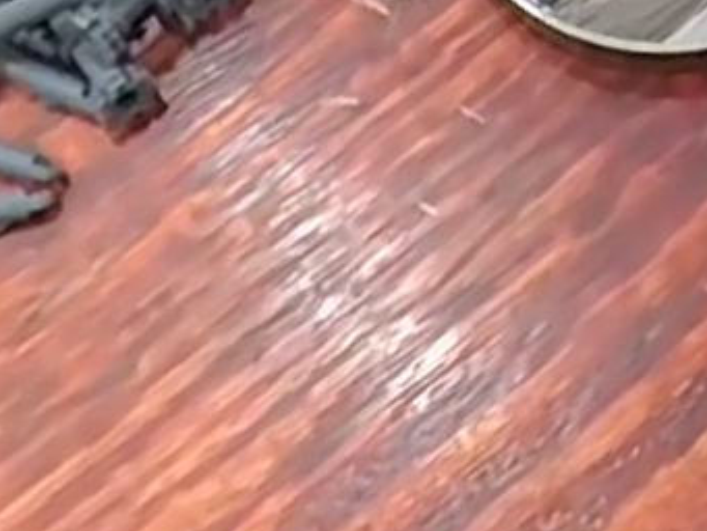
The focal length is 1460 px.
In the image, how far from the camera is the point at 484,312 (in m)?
0.453

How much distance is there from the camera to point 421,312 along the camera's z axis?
457 mm

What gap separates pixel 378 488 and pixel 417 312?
2.18 inches

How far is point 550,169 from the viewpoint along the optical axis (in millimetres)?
462

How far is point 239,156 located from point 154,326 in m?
0.061

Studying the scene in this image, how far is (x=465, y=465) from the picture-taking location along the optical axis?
0.438 m

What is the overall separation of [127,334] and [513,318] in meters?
0.120

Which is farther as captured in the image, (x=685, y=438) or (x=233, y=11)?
(x=233, y=11)

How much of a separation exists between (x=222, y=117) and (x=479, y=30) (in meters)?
0.090

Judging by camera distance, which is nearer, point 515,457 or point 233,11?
point 515,457

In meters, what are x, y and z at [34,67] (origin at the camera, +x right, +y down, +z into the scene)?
(-0.105, -0.066, 0.492)

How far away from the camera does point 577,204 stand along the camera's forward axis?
456 mm

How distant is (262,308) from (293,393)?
30 millimetres

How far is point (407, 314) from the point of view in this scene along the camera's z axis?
1.497ft

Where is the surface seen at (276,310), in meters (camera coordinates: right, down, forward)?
(-0.023, 0.013, 0.460)

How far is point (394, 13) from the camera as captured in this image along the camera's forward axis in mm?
492

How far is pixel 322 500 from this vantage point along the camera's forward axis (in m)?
0.439

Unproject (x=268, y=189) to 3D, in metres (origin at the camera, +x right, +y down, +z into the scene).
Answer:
(-0.027, -0.025, 0.475)

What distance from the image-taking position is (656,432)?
0.432 metres

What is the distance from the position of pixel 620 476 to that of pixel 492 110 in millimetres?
125
